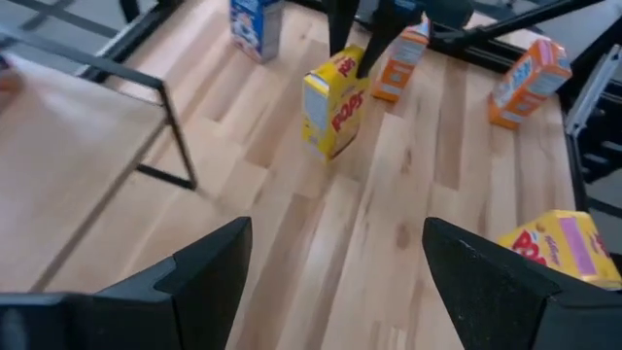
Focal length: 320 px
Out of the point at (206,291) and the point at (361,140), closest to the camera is the point at (206,291).
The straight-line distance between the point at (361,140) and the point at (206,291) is 42.6 centimeters.
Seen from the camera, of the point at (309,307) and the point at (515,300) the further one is the point at (309,307).
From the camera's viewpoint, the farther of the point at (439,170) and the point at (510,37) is the point at (510,37).
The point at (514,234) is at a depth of 36.4 centimeters.
